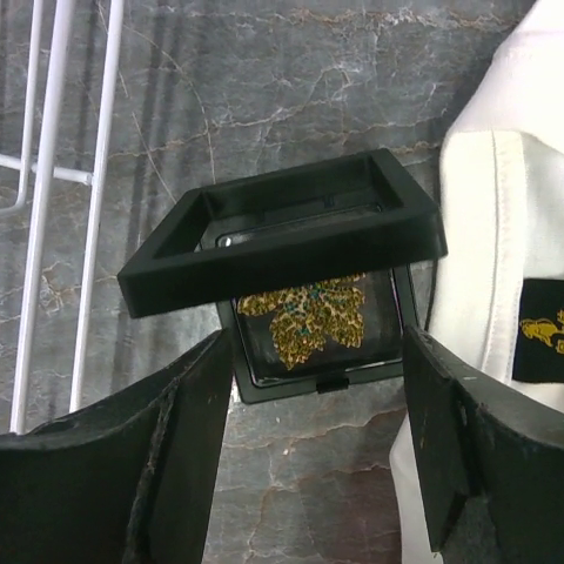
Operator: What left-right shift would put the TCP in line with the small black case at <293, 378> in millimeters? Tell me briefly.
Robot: I'd say 9 mm to the left.
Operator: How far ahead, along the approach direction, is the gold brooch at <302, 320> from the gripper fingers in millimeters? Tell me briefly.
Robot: Roughly 10 mm.
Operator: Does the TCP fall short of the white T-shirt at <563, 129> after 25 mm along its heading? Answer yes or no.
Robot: yes
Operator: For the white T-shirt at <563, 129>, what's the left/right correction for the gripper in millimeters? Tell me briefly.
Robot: It's 81 mm to the right.
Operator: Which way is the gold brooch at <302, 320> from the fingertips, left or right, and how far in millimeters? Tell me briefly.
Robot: 5 mm to the left.
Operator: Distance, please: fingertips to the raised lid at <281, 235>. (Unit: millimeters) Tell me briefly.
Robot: Approximately 62 mm.
